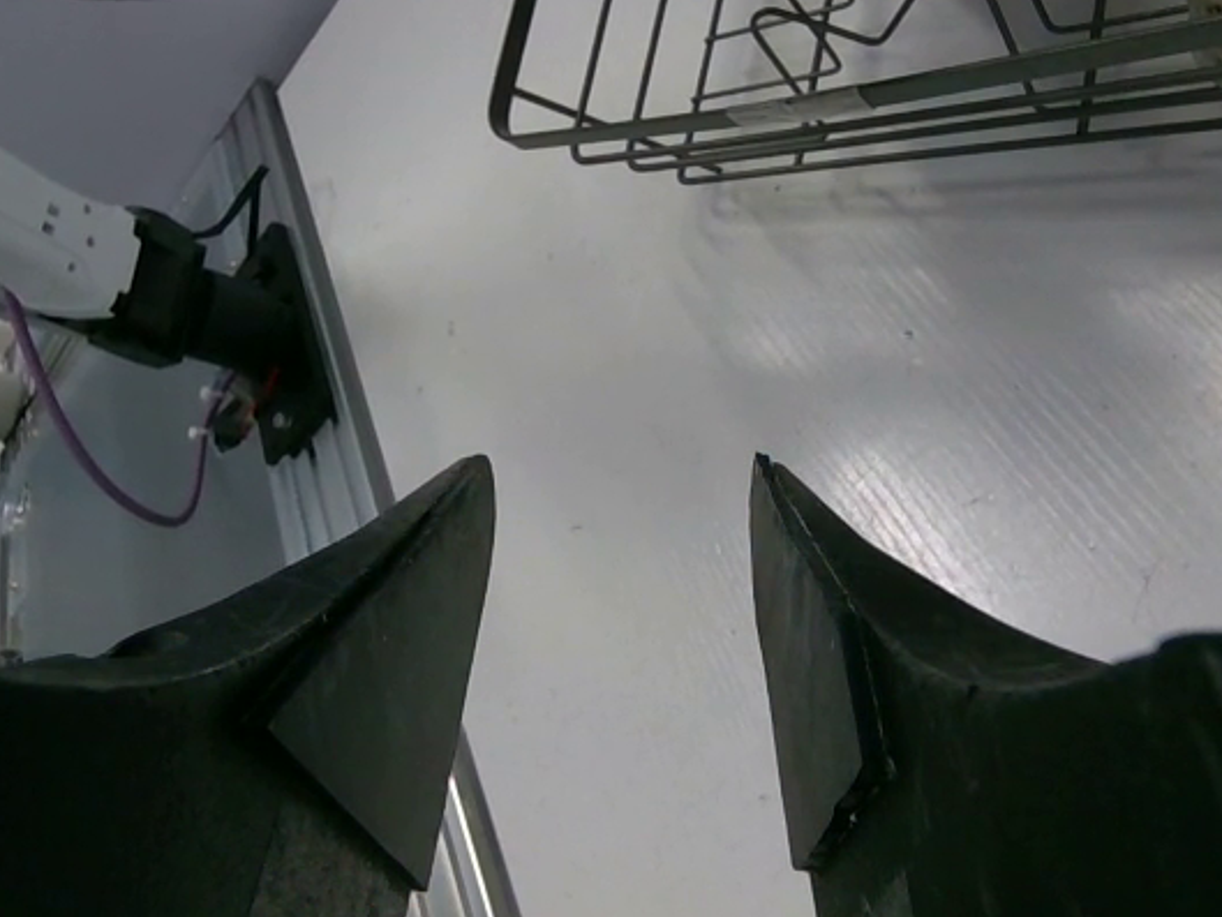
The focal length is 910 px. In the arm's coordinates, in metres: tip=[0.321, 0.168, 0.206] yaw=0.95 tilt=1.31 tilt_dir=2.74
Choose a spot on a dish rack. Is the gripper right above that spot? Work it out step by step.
Dish rack: pixel (846, 24)
Going straight down, the gripper lands at: (1025, 591)
Error right in the image ≈ -0.040 m
Error up in the image ≈ 0.243 m
Image right, in the arm's axes = (cos(yaw), sin(yaw)) = (cos(0.95), sin(0.95)) = (0.582, 0.813)
Image up, in the arm's axes = (-sin(yaw), cos(yaw)) = (-0.813, 0.582)
Move = error right * image right + error up * image up = -0.040 * (0.582, 0.813) + 0.243 * (-0.813, 0.582) = (-0.221, 0.109) m
Goal = tip + move = (0.321, 0.168) + (-0.221, 0.109) = (0.100, 0.277) m
Distance to move = sqrt((-0.221)^2 + 0.109^2) = 0.246 m
Lined up (within 0.02 m)? 0.246 >= 0.02, so no
